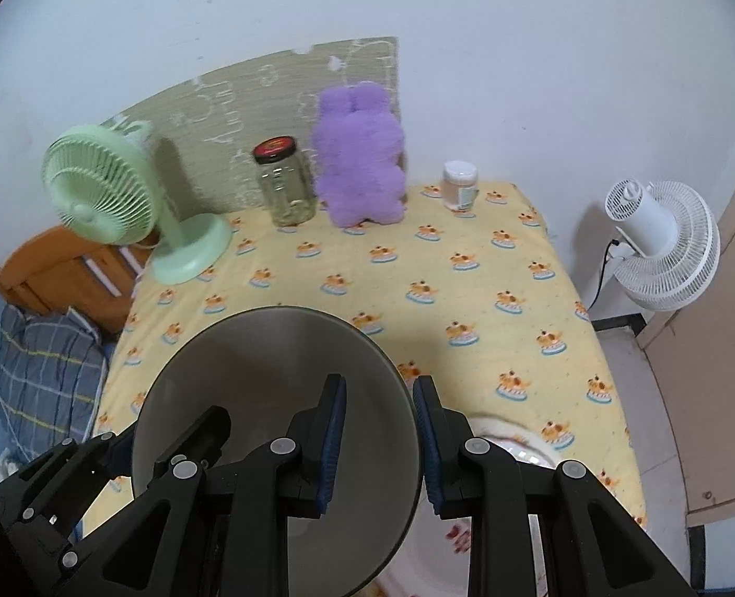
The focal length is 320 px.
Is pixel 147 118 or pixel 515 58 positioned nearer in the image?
pixel 515 58

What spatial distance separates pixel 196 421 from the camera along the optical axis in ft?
0.400

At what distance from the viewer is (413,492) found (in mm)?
88

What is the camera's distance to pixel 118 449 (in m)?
0.100

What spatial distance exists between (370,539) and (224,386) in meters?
0.096

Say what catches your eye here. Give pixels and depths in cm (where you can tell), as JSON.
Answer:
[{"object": "white fan", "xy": [662, 244]}, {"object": "bowl", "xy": [270, 390], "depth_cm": 14.4}]

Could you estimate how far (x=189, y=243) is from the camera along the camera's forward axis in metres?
0.507

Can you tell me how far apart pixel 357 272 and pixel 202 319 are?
9.27 inches

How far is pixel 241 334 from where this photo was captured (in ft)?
0.452

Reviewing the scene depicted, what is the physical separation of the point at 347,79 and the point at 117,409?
59.9cm

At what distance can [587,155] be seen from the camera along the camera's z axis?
0.497 m

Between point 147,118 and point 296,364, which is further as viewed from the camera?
point 147,118

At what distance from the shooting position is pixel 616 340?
1.046 m

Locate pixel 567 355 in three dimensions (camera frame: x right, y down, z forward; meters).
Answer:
(0.241, 0.068, 0.331)

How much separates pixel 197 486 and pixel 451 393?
300mm

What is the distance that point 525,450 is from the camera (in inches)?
9.26

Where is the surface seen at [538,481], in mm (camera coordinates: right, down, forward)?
(44, 47, 64)

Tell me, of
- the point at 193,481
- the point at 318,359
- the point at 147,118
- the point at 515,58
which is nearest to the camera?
the point at 193,481
